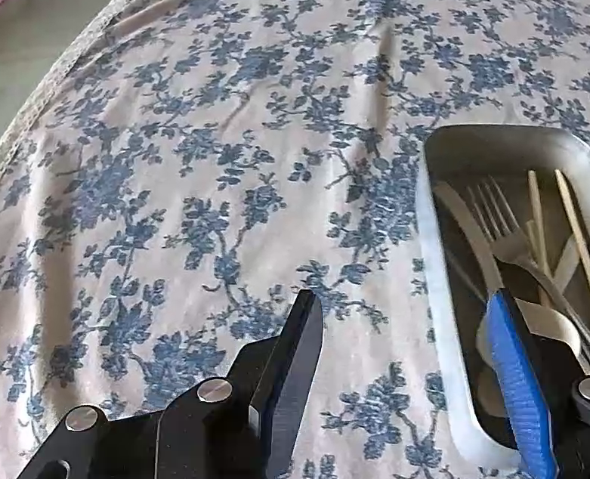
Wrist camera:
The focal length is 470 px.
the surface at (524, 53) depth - 42.8 centimeters
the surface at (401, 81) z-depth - 40.4 centimeters
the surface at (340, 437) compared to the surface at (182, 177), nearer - the surface at (340, 437)
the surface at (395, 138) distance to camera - 35.8 centimeters
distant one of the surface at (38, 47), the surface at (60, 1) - the surface at (60, 1)
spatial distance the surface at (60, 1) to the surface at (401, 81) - 56.4 centimeters
